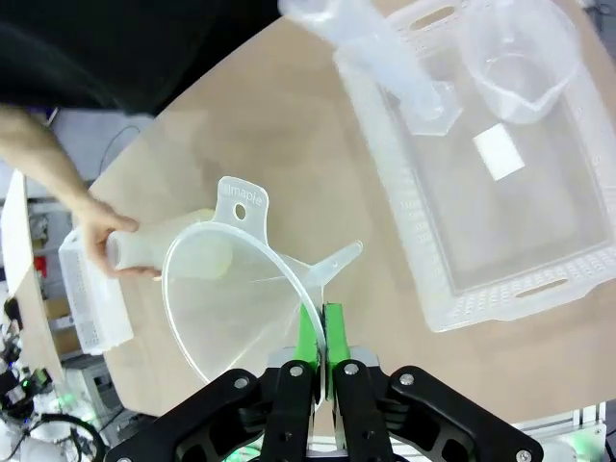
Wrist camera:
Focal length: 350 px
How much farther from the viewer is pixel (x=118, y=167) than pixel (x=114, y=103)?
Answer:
173 millimetres
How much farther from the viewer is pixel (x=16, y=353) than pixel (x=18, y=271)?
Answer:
456 millimetres
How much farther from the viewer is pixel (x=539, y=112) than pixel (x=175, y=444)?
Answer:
206 millimetres
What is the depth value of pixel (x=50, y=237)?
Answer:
3287 millimetres
